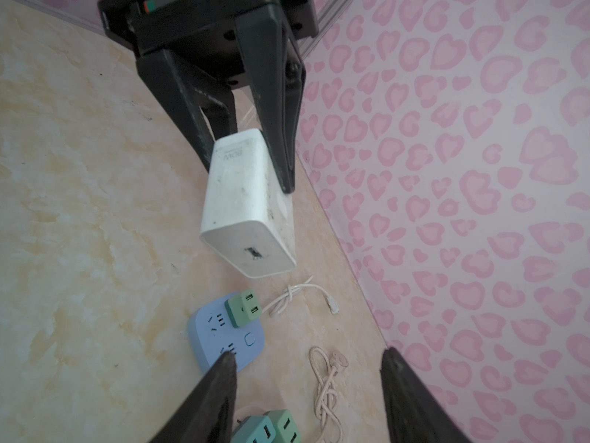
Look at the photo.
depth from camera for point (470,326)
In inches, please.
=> About 23.0 inches
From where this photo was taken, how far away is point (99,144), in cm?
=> About 38.7 centimeters
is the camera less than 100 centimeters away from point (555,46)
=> Yes
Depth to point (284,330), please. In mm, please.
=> About 466 millimeters
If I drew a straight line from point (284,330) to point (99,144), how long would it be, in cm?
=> About 41.4 centimeters
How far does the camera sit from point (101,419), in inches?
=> About 10.4 inches
